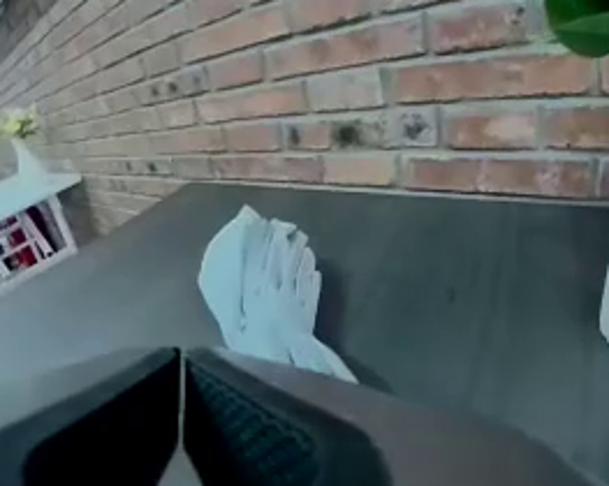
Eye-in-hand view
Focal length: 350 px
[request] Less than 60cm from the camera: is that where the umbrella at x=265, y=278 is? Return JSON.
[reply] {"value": true}
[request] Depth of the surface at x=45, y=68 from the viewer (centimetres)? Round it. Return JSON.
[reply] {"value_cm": 82}
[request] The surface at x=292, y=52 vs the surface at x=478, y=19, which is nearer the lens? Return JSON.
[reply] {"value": "surface at x=478, y=19"}
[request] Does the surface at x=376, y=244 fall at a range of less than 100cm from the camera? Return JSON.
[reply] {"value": true}
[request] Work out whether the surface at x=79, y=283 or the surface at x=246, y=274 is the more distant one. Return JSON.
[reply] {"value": "surface at x=79, y=283"}
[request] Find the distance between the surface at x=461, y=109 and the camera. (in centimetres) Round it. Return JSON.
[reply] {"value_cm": 43}
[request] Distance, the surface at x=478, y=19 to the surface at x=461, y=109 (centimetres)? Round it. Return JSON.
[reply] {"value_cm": 11}
